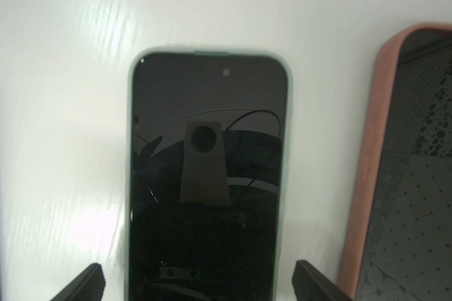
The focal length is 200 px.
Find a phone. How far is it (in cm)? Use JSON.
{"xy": [208, 116], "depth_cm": 9.4}
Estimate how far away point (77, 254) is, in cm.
10.7
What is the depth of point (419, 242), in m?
0.094
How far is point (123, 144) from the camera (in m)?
0.104
